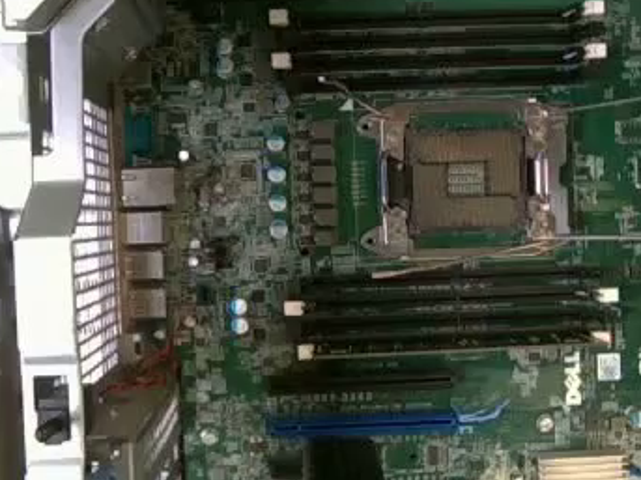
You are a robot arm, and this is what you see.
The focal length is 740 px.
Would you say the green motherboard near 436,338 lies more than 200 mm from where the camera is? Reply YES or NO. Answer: YES.
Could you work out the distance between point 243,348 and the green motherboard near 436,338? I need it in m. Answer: ~0.093 m
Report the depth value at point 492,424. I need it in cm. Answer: 36.3 cm, roughly.
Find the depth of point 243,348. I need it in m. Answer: 0.357 m or so.
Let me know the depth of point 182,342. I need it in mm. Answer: It's roughly 353 mm from the lens.
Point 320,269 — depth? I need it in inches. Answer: Somewhere near 14.0 in.
